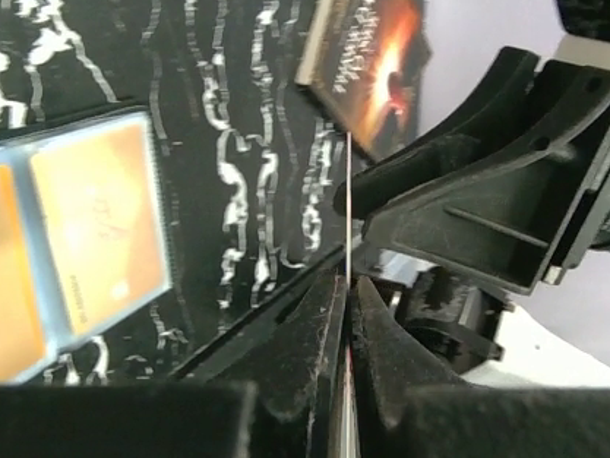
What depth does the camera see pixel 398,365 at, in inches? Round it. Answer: 3 inches.
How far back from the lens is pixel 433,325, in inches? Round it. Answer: 18 inches.
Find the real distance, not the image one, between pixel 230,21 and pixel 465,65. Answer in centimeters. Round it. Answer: 42 centimeters.
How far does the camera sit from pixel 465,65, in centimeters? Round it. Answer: 68 centimeters.
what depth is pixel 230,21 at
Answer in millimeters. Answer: 338 millimeters.
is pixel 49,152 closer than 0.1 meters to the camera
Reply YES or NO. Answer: NO.
